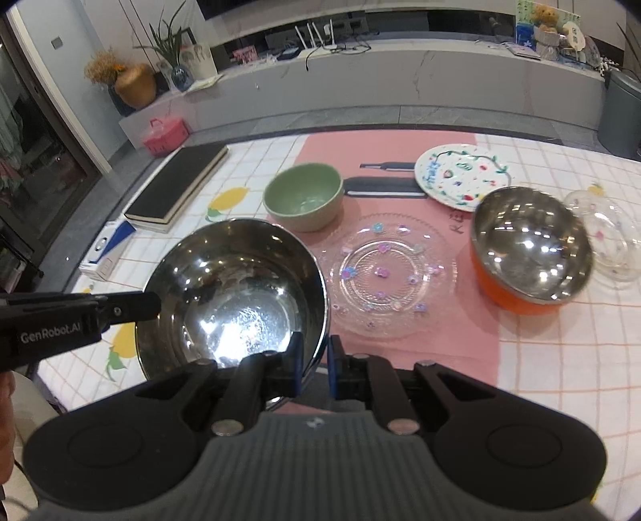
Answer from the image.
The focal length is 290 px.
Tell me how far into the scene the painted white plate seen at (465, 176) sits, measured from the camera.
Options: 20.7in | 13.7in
13.7in
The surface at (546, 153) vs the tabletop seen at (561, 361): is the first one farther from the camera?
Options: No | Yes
Yes
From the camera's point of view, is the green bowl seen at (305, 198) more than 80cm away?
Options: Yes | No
No
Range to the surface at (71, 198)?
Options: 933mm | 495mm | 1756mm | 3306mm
1756mm
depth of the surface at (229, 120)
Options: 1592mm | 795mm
1592mm
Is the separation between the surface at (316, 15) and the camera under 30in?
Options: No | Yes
No
